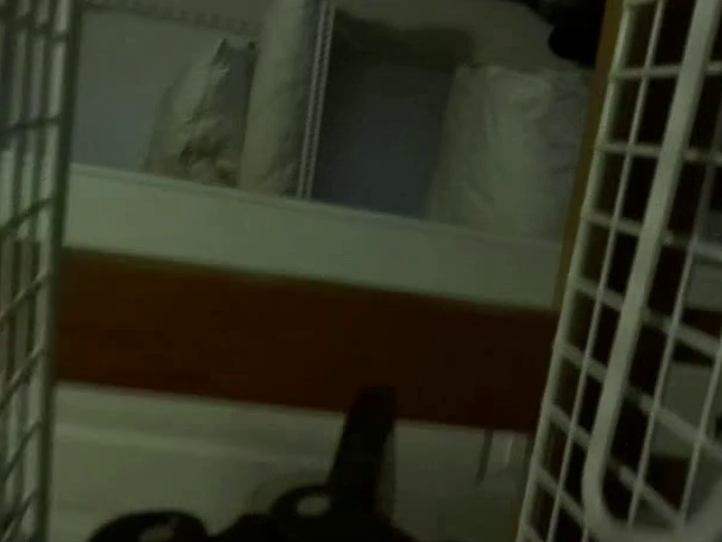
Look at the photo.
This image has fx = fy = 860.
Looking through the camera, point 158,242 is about 1.31 metres away.
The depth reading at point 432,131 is 1.95 metres.
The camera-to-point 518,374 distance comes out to 0.50 metres.
